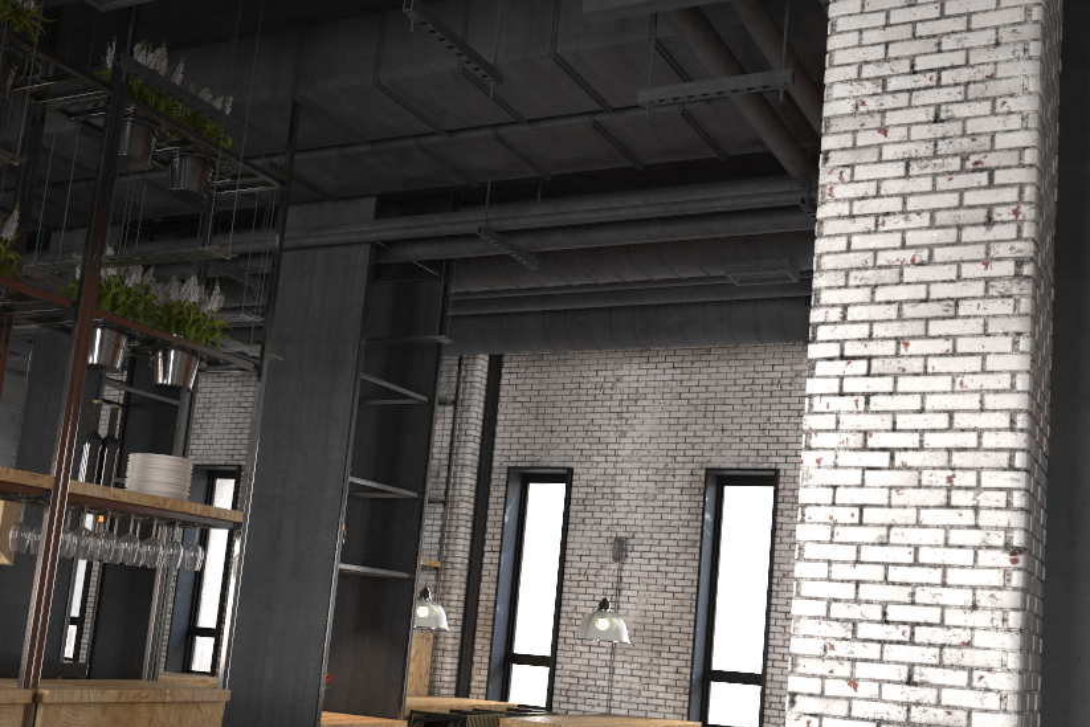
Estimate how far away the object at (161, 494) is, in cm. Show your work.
Opposite edges: (124, 490), (188, 493)
True size ≈ 35.7 cm
Size in pixels = √((188 - 124)² + (493 - 490)²) = 64 px
Focal length ≈ 1170 px
Depth = focal length · true size / size in pixels = 1170 · 35.7 / 64 = 652.6 cm
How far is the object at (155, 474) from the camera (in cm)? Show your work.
Opposite edges: (127, 472), (191, 475)
True size ≈ 35.4 cm
Size in pixels = √((191 - 127)² + (475 - 472)²) = 64 px
Depth = focal length · true size / size in pixels = 1170 · 35.4 / 64 = 647.2 cm
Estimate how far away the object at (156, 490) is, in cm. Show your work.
Opposite edges: (126, 489), (188, 491)
True size ≈ 34.8 cm
Size in pixels = √((188 - 126)² + (491 - 489)²) = 62 px
Depth = focal length · true size / size in pixels = 1170 · 34.8 / 62 = 656.7 cm
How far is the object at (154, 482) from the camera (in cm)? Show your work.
Opposite edges: (125, 482), (189, 484)
True size ≈ 35.8 cm
Size in pixels = √((189 - 125)² + (484 - 482)²) = 64 px
Depth = focal length · true size / size in pixels = 1170 · 35.8 / 64 = 654.5 cm
